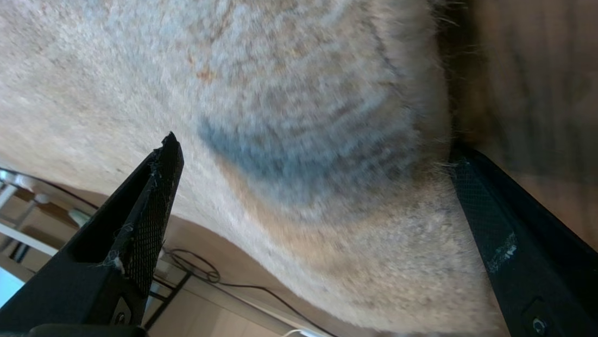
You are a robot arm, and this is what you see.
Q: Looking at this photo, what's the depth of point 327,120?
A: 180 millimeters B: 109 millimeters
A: B
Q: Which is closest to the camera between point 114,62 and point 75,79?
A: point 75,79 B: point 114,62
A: B
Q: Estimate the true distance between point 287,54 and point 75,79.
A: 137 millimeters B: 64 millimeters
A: A
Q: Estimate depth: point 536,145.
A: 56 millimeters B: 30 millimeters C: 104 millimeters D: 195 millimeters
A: C
